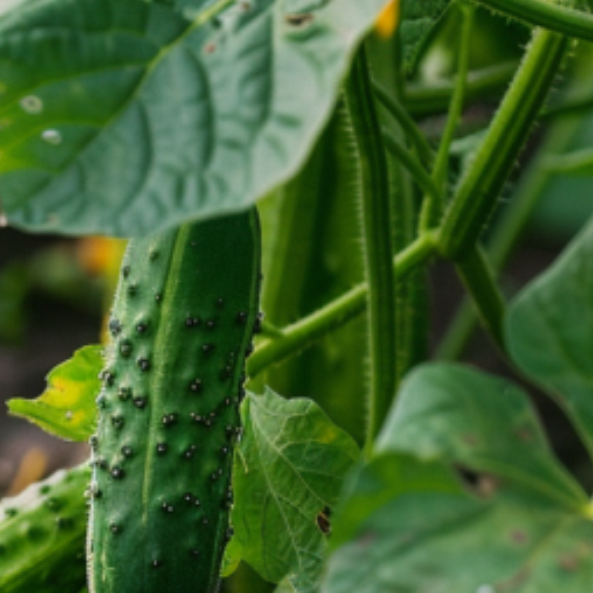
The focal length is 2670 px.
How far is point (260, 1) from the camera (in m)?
0.595
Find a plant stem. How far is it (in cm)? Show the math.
Location: (374, 243)
Edges: (360, 43), (374, 440)
Span in the image = sqrt((374 - 360)**2 + (440 - 43)**2) = 397 px
Real span ~ 9.8 cm
Distance from the camera = focal length * real span / span in the image = 2670 * 9.8 / 397 = 65.9 cm
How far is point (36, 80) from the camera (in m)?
0.585
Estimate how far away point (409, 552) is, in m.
0.549
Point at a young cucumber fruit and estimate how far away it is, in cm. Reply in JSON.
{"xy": [171, 430], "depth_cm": 64.5}
